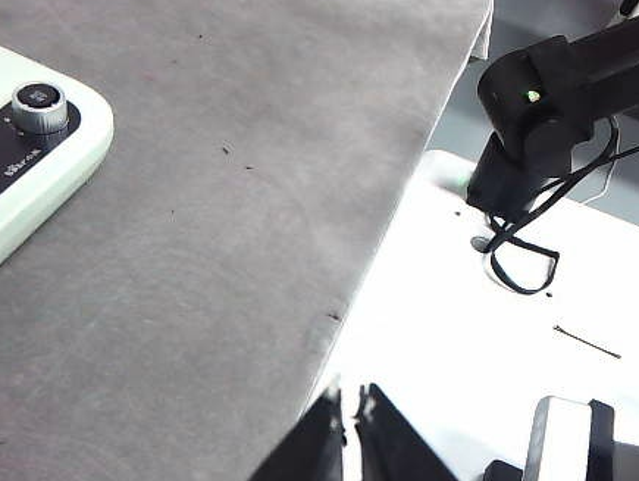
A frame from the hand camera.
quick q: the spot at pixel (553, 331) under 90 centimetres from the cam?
yes
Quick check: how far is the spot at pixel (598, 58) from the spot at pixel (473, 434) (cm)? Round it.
29 centimetres
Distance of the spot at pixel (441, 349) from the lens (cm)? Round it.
48 centimetres
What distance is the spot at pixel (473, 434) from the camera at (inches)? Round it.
17 inches
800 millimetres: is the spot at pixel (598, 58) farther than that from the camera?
no
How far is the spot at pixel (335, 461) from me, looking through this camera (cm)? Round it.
10 centimetres
